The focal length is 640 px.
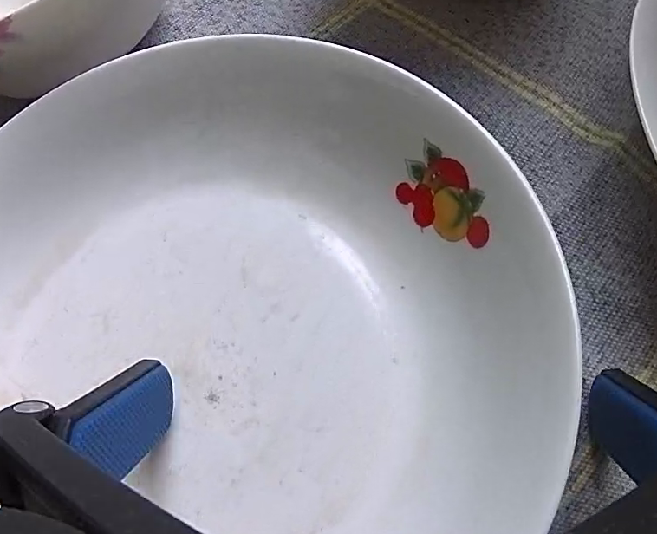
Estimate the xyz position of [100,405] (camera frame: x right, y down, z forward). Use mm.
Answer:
(-43, 27, 116)

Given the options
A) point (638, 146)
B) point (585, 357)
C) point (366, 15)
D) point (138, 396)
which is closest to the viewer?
point (138, 396)

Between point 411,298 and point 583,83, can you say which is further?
point 583,83

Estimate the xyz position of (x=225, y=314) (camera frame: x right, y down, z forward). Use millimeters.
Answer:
(-27, 13, 169)

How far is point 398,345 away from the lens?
158 mm

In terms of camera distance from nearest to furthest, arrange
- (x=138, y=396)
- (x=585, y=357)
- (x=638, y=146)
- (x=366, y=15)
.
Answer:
(x=138, y=396) → (x=585, y=357) → (x=638, y=146) → (x=366, y=15)

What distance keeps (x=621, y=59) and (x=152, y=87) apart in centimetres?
15.4

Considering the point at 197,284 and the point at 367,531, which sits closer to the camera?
the point at 367,531

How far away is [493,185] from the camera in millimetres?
147

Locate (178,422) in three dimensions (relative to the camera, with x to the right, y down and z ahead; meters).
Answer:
(-0.038, 0.039, 0.157)

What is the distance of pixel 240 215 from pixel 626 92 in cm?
12.9

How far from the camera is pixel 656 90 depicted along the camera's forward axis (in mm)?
158

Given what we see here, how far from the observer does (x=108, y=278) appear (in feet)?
0.585

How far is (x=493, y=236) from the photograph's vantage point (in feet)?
0.482

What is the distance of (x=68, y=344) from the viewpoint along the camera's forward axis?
0.560 feet

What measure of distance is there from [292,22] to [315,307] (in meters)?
0.115

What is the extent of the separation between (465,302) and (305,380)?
1.71 inches

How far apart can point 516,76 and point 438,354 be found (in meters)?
0.102

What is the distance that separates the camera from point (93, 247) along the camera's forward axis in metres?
0.183

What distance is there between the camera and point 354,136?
172mm

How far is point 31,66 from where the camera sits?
7.39 inches

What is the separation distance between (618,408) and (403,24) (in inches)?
6.07

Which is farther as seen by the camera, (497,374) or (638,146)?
(638,146)
